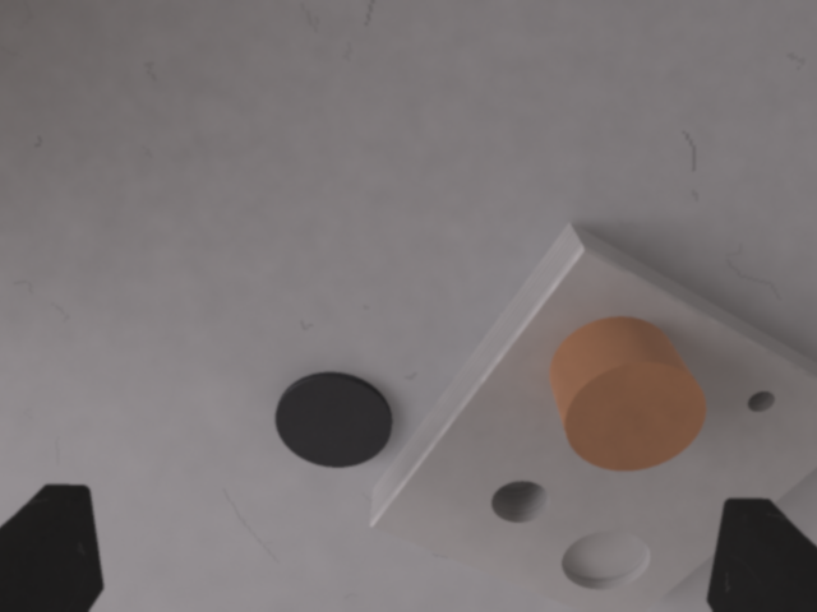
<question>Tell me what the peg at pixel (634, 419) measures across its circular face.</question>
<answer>about 1 inch</answer>
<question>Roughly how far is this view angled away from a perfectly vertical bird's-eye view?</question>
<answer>about 29 degrees</answer>
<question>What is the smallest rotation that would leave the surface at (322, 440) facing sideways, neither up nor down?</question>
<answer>about 90 degrees</answer>
